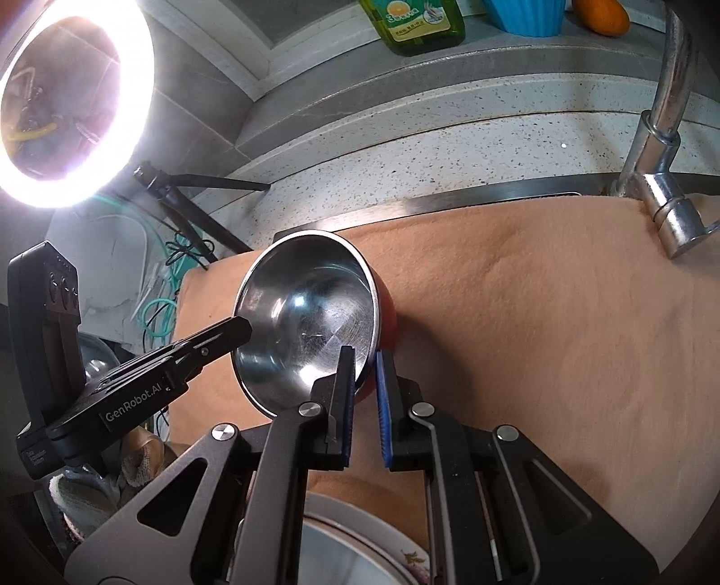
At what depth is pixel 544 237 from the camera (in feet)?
0.535

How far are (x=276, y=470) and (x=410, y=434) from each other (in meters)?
0.040

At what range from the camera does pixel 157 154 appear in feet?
0.985

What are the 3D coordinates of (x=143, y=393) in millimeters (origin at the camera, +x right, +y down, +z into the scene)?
(-94, 47, 85)

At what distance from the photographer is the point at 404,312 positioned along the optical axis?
0.200 meters

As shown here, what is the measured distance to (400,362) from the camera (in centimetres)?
18.9

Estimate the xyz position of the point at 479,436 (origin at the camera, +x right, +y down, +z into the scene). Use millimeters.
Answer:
(35, 45, 69)

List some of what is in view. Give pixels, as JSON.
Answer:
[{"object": "ring light", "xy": [68, 104]}, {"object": "chrome faucet", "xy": [662, 149]}, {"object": "floral white plate", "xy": [360, 545]}]

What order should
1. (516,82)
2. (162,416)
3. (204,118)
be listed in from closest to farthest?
(516,82) < (204,118) < (162,416)

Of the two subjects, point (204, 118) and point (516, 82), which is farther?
point (204, 118)

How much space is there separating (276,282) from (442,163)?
20.4 cm

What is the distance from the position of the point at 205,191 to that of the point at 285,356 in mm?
386

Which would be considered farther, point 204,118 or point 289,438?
point 204,118

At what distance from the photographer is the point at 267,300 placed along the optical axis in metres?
0.187

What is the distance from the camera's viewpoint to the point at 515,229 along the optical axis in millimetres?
175

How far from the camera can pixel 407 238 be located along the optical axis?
0.709 ft

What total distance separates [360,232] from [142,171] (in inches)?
10.06

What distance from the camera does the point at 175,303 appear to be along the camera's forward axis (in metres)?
0.379
